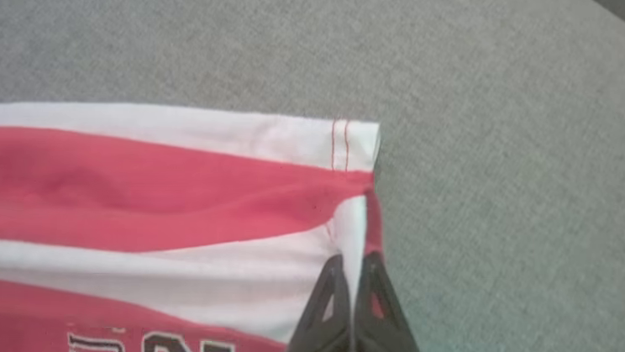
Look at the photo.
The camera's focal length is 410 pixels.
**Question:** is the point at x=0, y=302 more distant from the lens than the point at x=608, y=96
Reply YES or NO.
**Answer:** NO

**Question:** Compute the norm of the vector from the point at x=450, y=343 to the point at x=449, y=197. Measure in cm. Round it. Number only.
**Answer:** 6

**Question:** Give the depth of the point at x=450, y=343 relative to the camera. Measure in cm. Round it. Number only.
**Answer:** 15

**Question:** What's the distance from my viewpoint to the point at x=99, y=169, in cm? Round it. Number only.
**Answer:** 17

